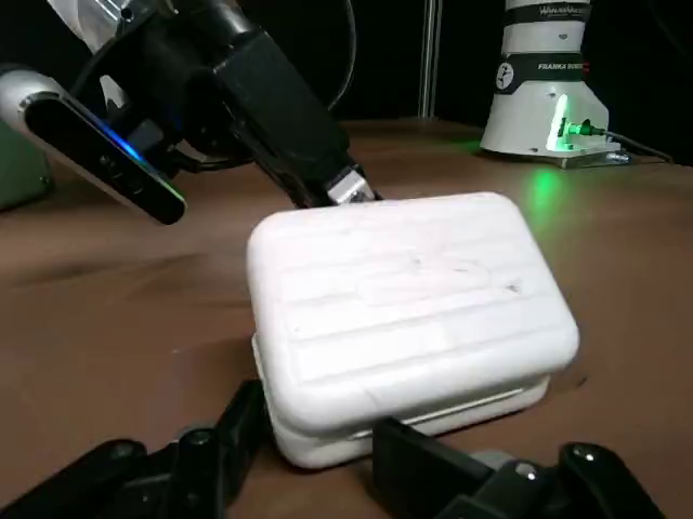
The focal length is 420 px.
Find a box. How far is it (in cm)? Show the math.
Pixel: (419, 313)
Edge pixels: (380, 202), (439, 432)
Span in the image = sqrt((439 - 380)^2 + (432 - 202)^2) = 237 px
True span ≈ 8.6 cm
Distance = focal length * true span / span in the image = 420 * 8.6 / 237 = 15.2 cm
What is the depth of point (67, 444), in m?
0.150
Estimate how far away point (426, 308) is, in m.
0.144
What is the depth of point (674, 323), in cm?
22.2
